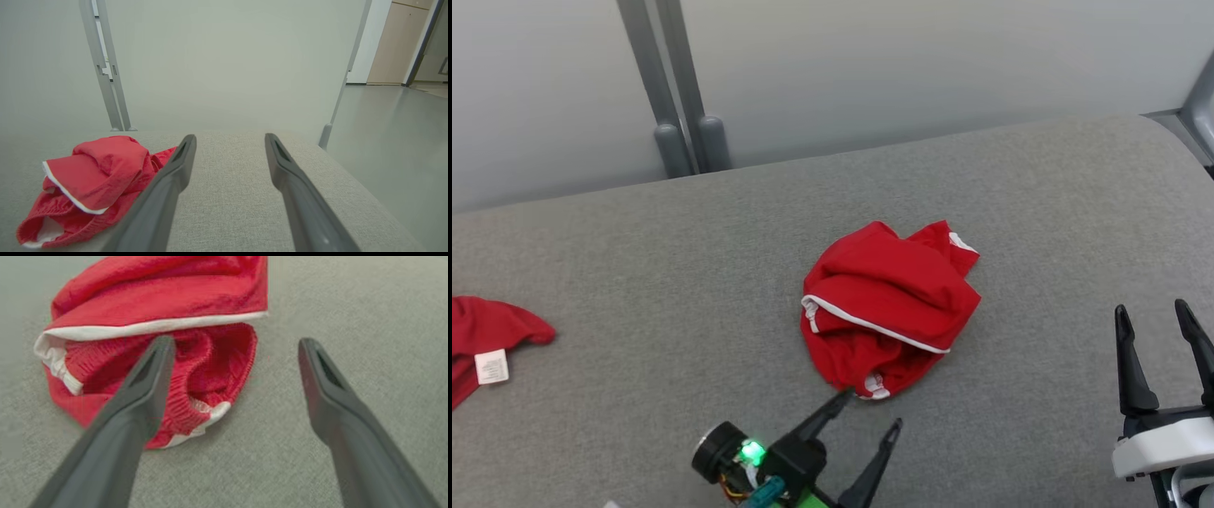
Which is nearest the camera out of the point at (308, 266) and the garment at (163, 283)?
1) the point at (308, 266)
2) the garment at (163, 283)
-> 2
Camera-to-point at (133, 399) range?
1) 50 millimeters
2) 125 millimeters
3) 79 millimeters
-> 3
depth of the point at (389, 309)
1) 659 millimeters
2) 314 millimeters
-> 2
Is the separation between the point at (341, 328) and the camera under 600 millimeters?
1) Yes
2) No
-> 1
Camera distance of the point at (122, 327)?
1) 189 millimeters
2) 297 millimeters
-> 1
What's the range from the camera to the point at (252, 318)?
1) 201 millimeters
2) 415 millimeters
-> 1
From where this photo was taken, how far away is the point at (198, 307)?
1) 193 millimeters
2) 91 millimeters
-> 1
